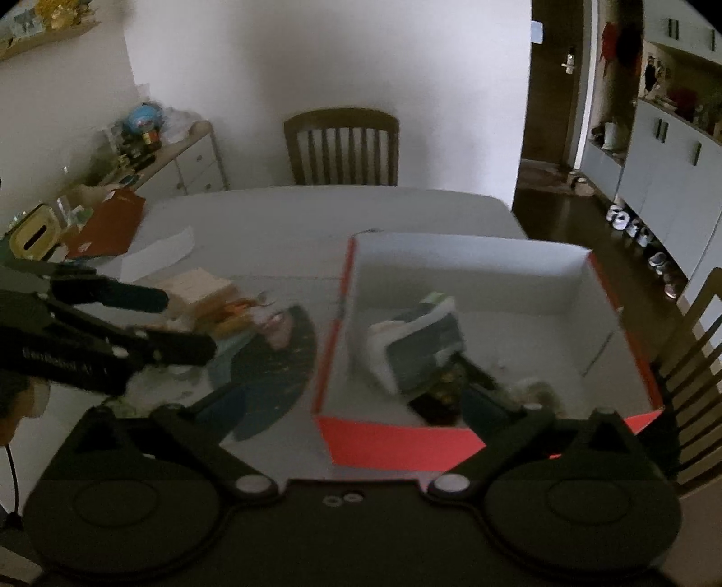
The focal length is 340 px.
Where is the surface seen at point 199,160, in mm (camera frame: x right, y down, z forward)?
(-619, -595, 1151)

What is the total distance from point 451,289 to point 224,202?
54.6cm

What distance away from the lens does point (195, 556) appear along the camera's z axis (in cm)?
3.5

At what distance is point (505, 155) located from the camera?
1.183 metres

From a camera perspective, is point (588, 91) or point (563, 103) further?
point (563, 103)

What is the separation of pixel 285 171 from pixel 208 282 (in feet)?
3.560

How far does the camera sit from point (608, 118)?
190.6 cm

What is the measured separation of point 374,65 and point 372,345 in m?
1.156

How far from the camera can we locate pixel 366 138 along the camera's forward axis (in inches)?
46.74

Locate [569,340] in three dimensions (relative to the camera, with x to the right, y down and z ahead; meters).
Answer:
(0.268, 0.040, 0.357)

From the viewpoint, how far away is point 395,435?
21.3 centimetres

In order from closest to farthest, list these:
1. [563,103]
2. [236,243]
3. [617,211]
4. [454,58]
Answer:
[236,243] → [454,58] → [617,211] → [563,103]

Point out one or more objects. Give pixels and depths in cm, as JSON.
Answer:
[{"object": "table", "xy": [280, 217], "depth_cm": 60.7}, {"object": "red box", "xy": [396, 440], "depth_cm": 22.1}]

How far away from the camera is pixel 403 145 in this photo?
1226 mm

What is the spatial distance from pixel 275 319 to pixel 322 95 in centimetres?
108.5

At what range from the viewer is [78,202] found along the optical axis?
2.389 ft

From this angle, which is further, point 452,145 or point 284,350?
point 452,145

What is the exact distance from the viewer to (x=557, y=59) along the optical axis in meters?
1.839
